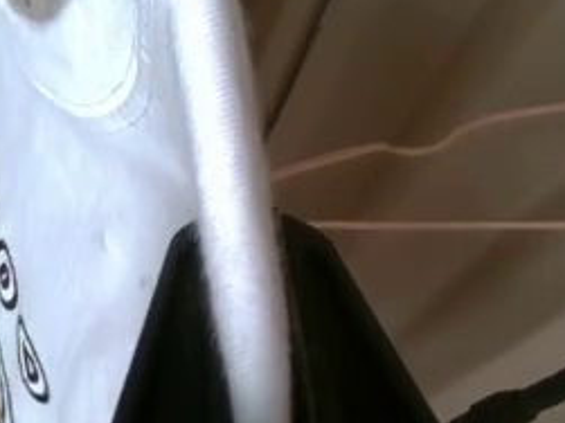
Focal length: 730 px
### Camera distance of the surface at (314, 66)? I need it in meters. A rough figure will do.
Approximately 0.86 m.

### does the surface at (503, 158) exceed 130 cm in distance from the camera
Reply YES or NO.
NO.

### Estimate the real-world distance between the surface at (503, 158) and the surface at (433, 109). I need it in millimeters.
Approximately 87 mm.

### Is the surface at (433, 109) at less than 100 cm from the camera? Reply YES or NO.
YES.

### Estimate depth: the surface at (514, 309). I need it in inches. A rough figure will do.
Approximately 34 in.

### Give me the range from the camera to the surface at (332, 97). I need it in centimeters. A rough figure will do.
Approximately 87 cm.

